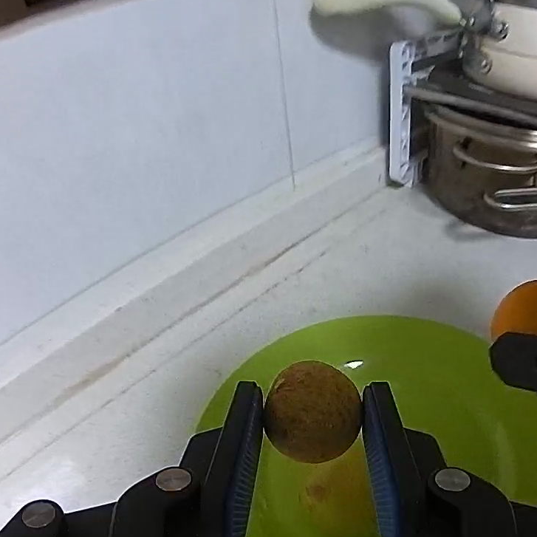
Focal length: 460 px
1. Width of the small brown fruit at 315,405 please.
25 millimeters.
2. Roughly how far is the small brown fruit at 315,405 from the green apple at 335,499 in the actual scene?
108 millimeters.
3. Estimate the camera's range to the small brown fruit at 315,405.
111 millimeters.
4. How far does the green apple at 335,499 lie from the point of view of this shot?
192 millimeters.
